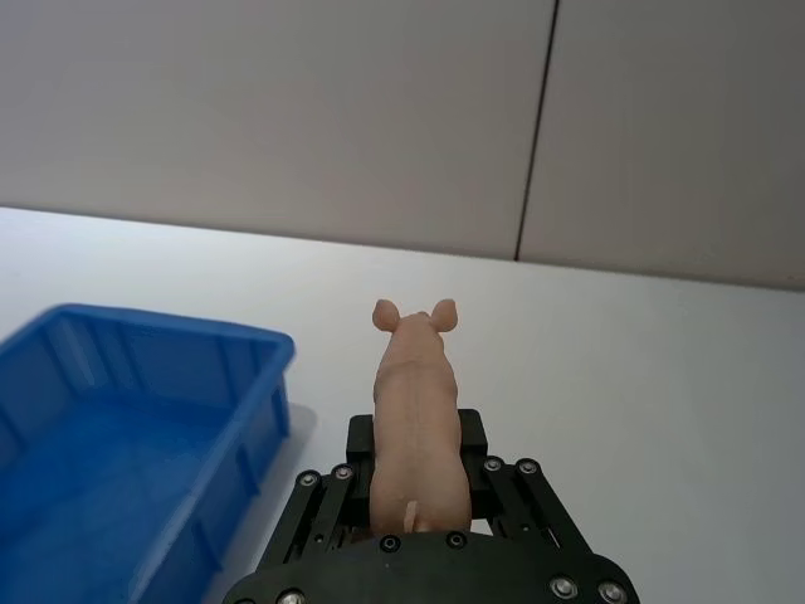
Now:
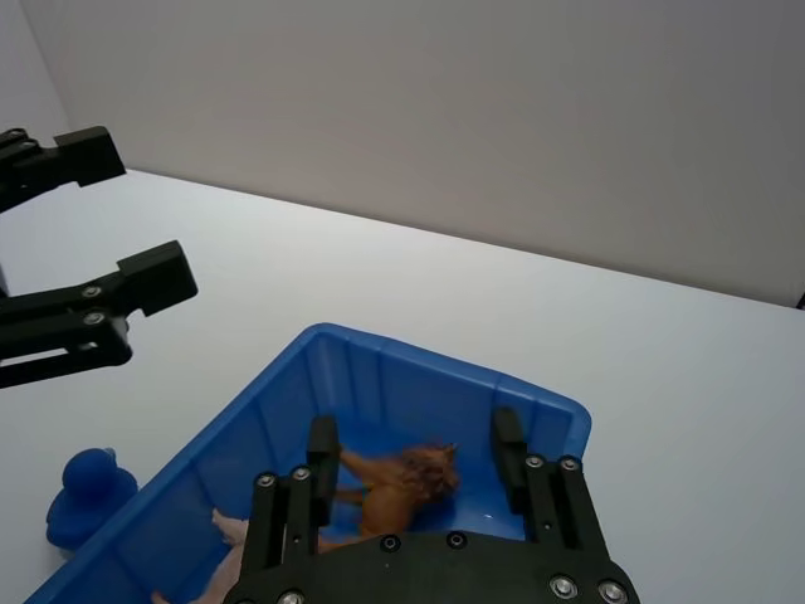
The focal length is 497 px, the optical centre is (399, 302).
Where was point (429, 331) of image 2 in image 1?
[200, 313]
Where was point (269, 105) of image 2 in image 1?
[27, 117]
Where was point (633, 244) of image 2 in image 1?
[383, 222]
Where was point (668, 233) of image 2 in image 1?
[407, 209]
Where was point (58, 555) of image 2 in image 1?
out of view
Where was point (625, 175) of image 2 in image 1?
[363, 163]
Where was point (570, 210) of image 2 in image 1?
[328, 198]
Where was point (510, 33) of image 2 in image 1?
[243, 45]
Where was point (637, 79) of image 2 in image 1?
[352, 82]
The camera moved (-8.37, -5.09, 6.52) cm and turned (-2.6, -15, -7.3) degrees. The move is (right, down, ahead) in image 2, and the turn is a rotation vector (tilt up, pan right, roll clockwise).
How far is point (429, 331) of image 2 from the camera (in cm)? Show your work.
In image 1: (200, 313)
Lens distortion: small
Without the rotation = (200, 313) rotated by (2.6, 15, 7.3) degrees = (341, 275)
Disparity in x = 341 - 429 = -88 px
Pixels from centre = 341 - 399 = -58 px
Depth = (focal length * move right - pixels from centre * move ahead) / disparity = (497 * (-8.37) - (-58) * 6.52) / (-88) = (-4159.89 - (-378.16)) / (-88) = -3781.73 / (-88) = 43.0 cm
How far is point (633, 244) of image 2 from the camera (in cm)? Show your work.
In image 1: (383, 222)
Lens distortion: small
Without the rotation = (383, 222) rotated by (2.6, 15, 7.3) degrees = (528, 203)
Disparity in x = 528 - 633 = -105 px
Pixels from centre = 528 - 399 = 129 px
Depth = (focal length * move right - pixels from centre * move ahead) / disparity = (497 * (-8.37) - 129 * 6.52) / (-105) = (-4159.89 - 841.08) / (-105) = -5000.97 / (-105) = 47.6 cm
